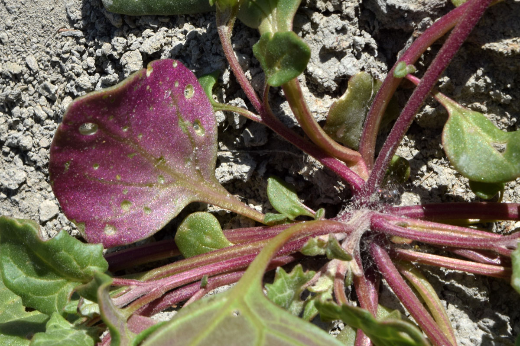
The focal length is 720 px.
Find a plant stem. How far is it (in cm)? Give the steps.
Location: (271, 120)
Edges: (216, 10), (354, 190)
Apparent span = √((354 − 216)² + (190 − 10)²) = 227 px
Real span ≈ 4.7 cm
Distance = focal length × real span / apparent span = 720 × 4.7 / 227 = 14.9 cm
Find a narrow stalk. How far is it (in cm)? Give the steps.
Location: (209, 270)
Edges: (116, 303), (345, 224)
Apparent span = √((345 − 116)² + (303 − 224)²) = 242 px
Real span ≈ 4.7 cm
Distance = focal length × real span / apparent span = 720 × 4.7 / 242 = 14.0 cm
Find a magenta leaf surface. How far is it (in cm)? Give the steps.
Location: (136, 154)
Edges: (75, 222), (198, 84)
Apparent span = √((198 − 75)² + (222 − 84)²) = 185 px
Real span ≈ 3.7 cm
Distance = focal length × real span / apparent span = 720 × 3.7 / 185 = 14.4 cm
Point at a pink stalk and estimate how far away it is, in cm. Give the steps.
Location: (453, 263)
Edges: (394, 252), (510, 274)
Apparent span = √((510 − 394)² + (274 − 252)²) = 118 px
Real span ≈ 2.3 cm
Distance = focal length × real span / apparent span = 720 × 2.3 / 118 = 14.0 cm
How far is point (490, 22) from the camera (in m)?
0.144
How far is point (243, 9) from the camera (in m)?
0.147
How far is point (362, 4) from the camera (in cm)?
15.6
